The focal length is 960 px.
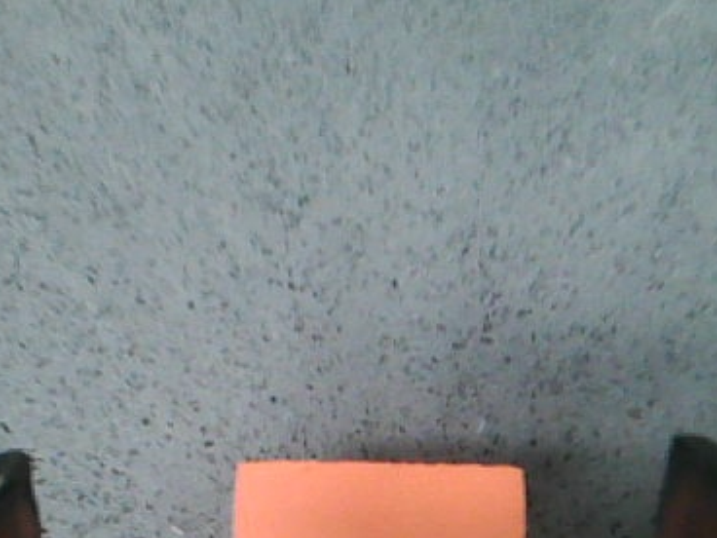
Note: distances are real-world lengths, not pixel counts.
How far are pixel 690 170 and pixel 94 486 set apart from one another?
20.2 cm

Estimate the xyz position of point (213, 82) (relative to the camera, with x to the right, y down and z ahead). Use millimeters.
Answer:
(-48, -61, 316)

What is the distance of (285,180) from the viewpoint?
30.0 centimetres

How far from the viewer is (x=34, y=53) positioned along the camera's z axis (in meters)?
0.319

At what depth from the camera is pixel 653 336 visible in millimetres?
279

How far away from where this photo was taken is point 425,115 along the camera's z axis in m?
0.311

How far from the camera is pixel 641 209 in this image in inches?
11.71

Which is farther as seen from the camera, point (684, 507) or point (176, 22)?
point (176, 22)

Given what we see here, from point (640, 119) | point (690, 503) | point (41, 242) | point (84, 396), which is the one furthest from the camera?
point (640, 119)

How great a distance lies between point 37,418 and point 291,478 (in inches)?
4.06

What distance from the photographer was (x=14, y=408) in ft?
0.878

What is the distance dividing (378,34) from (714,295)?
13.7cm

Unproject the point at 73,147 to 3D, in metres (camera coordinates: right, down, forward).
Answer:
(-0.091, -0.039, 0.304)

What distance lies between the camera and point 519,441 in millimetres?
266

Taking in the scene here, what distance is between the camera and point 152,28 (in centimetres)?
32.5

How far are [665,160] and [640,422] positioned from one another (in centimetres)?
8.7

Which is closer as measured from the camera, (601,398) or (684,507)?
(684,507)

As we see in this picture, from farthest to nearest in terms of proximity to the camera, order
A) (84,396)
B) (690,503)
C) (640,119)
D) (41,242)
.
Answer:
(640,119) > (41,242) > (84,396) > (690,503)

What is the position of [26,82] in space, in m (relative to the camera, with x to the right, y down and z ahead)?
(-0.109, -0.061, 0.314)

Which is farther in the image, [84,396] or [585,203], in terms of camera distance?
[585,203]

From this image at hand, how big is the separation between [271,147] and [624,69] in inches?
4.73

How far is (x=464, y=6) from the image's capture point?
33.1 centimetres

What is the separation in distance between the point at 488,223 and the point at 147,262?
104 millimetres
